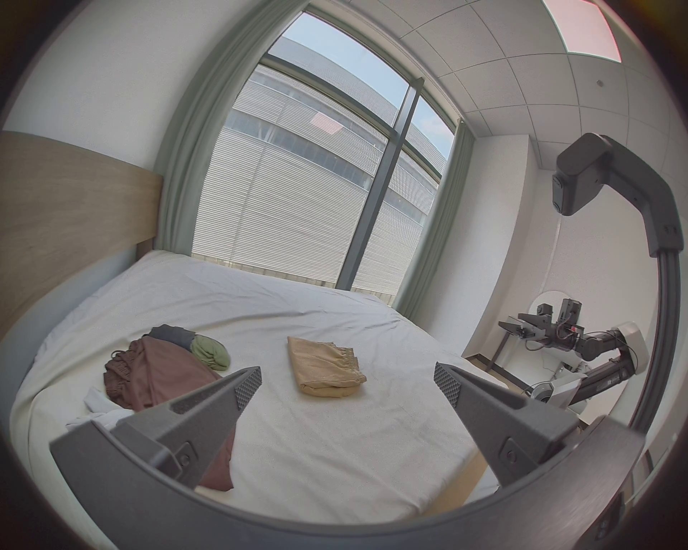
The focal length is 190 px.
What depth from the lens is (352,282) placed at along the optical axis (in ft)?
5.887

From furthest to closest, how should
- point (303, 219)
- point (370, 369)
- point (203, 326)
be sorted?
point (303, 219) > point (370, 369) > point (203, 326)

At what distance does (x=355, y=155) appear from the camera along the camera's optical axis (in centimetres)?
154.0

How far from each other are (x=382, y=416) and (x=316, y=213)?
1.490 meters

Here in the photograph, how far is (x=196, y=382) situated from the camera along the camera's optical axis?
310mm

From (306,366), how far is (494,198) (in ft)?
8.291

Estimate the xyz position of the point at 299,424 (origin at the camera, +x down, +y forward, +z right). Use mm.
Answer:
(364, 369, -110)

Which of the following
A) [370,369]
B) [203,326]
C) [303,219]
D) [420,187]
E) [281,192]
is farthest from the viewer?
[420,187]

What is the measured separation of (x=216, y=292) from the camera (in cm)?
79.5

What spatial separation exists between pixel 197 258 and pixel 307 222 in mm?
922

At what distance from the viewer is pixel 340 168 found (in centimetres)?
151.8

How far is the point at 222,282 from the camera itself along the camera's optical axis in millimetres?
927

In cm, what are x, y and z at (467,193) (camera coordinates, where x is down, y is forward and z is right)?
(-105.2, 199.1, 158.6)

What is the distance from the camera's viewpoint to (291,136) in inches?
48.42

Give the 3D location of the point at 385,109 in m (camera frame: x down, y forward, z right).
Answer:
(-1.719, 1.495, 0.430)

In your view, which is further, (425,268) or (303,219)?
(425,268)

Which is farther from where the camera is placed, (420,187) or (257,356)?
(420,187)

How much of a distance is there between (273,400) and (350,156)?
5.967ft

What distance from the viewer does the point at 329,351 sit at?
66.1 cm

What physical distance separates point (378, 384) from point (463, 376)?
2.151ft

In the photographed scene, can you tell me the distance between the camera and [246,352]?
534 mm

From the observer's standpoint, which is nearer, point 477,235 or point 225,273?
point 225,273

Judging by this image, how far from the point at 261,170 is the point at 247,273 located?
781mm
